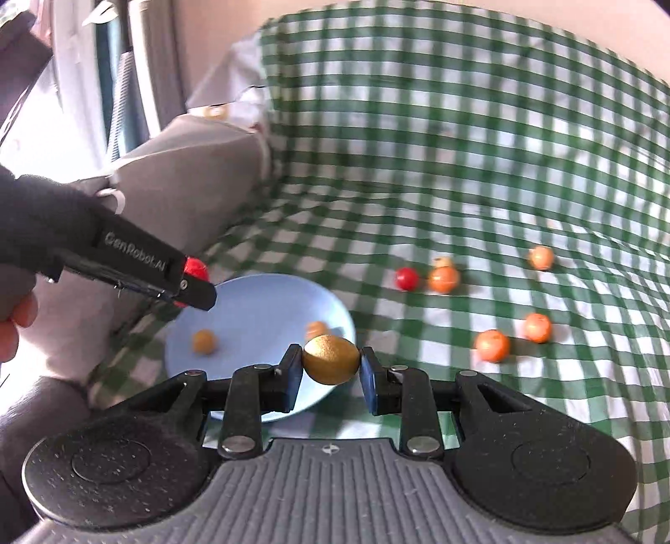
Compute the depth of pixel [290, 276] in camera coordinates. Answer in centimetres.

36.8 cm.

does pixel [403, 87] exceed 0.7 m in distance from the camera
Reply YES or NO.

NO.

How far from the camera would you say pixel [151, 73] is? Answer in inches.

22.9 in.

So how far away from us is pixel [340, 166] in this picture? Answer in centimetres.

60.8 cm.

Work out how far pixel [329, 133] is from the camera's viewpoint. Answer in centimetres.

58.4 cm.

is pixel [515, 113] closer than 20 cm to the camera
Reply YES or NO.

NO.

